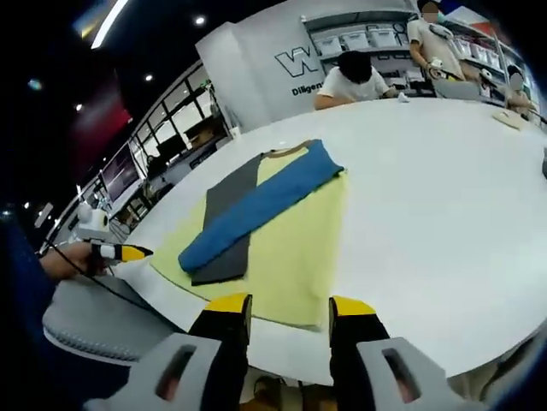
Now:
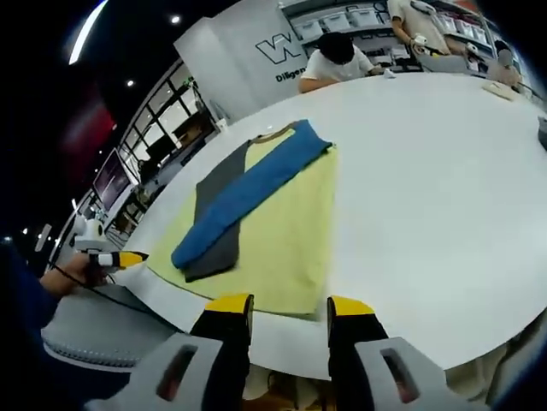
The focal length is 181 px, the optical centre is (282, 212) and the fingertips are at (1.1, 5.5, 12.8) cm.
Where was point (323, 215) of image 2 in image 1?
[331, 237]
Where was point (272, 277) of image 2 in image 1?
[278, 289]
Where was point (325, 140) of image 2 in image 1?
[337, 164]
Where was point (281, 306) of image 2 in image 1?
[286, 316]
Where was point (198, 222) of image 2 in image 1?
[207, 228]
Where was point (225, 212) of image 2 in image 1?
[235, 223]
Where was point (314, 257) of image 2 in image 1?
[320, 274]
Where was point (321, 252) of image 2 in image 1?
[327, 270]
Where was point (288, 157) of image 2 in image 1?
[300, 177]
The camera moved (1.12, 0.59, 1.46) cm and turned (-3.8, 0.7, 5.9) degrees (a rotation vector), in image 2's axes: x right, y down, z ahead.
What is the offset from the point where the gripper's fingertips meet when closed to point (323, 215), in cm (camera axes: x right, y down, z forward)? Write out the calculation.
Match in image 1: (331, 237)
Lens distortion: small
With the camera's turn undone = (331, 237) rotated by (3.8, -0.7, -5.9) degrees = (330, 220)
Parallax in x = 330 − 323 = 7 px, too small to triangulate
Depth ≈ 18.3 cm
Right of the camera = (x − centre x) × depth / focal length = (323 − 282) × 18.3 / 181 = 4.1 cm
Down from the camera = (y − centre y) × depth / focal length = (215 − 212) × 18.3 / 181 = 0.3 cm
From the fingertips = (right, down, depth) − fingertips = (4.1, 0.3, 18.3) − (1.1, 5.5, 12.8) = (3.0, -5.2, 5.5) cm
Is that point where the fingertips would close? no
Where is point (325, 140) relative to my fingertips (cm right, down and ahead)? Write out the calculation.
Match in image 1: (337, 164)
Lens distortion: small
With the camera's turn undone = (337, 164) rotated by (3.8, -0.7, -5.9) degrees = (330, 146)
Parallax in y = 146 − 140 = 6 px, too small to triangulate
Depth ≈ 28.6 cm
Right of the camera ≈ 7.3 cm
Down from the camera ≈ -12.3 cm
From the fingertips = (right, down, depth) − fingertips = (7.3, -12.3, 28.6) − (1.1, 5.5, 12.8) = (6.2, -17.8, 15.8) cm
Is that point where the fingertips would close? no
